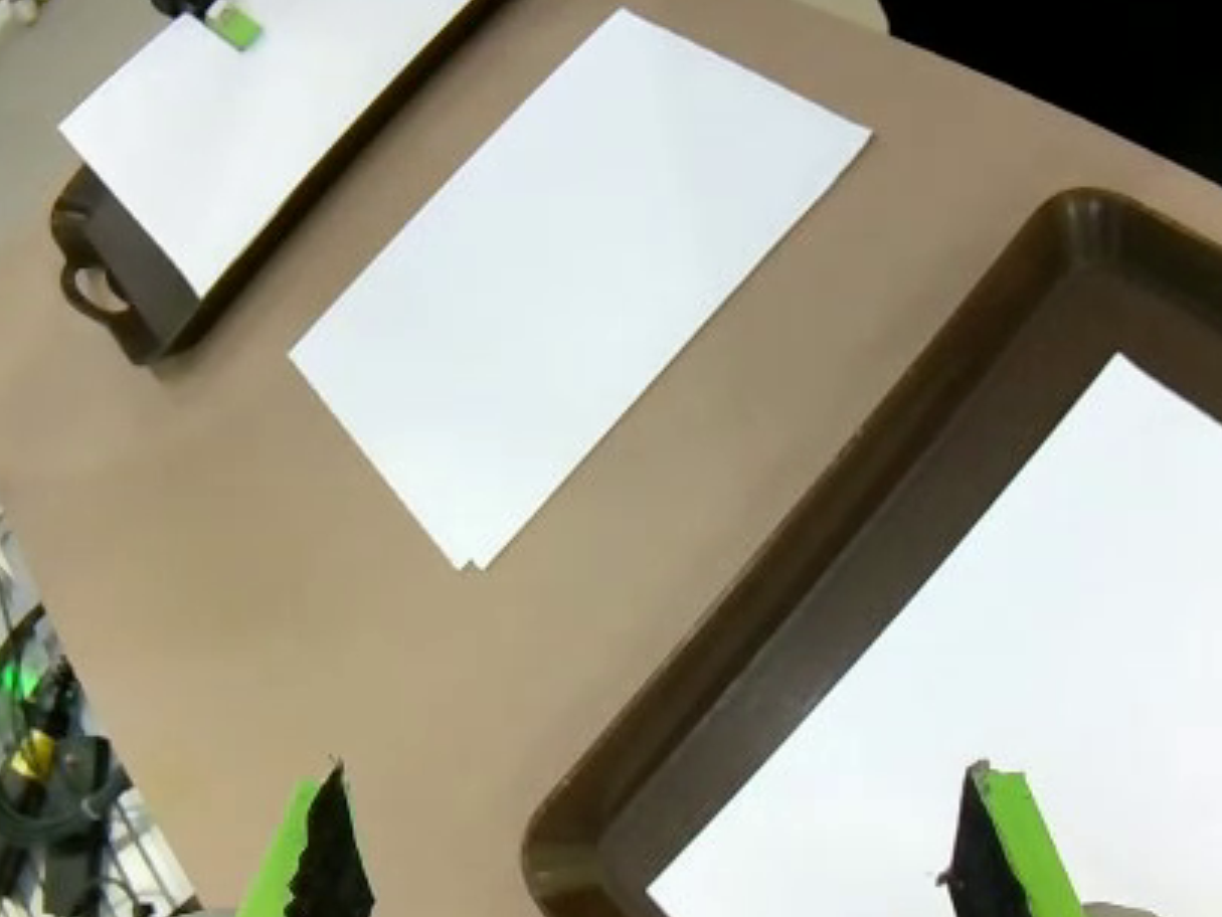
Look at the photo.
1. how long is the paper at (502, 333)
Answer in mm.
My estimate is 301 mm.
